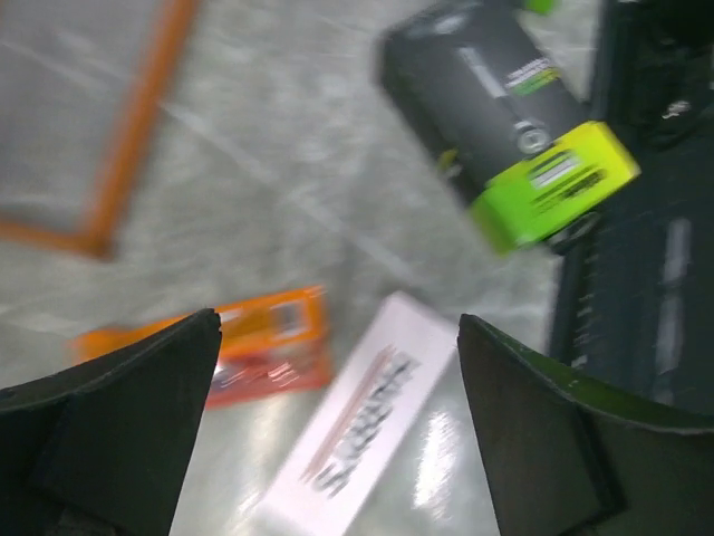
Looking at the fingertips, which is closer: the orange pack at (x=273, y=345) or the black-and-lime pack at (x=486, y=103)?
orange pack
